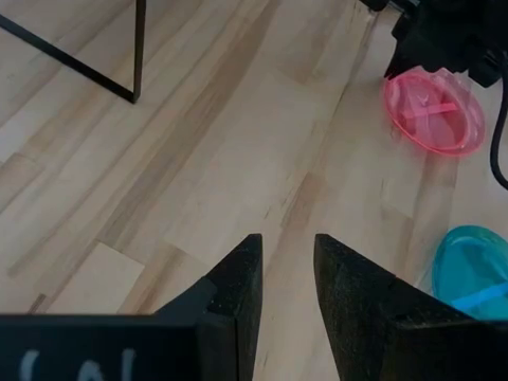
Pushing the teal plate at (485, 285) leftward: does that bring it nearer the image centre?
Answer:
yes
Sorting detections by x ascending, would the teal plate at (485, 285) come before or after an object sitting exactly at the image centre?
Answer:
after
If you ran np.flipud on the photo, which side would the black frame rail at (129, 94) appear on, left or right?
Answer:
left
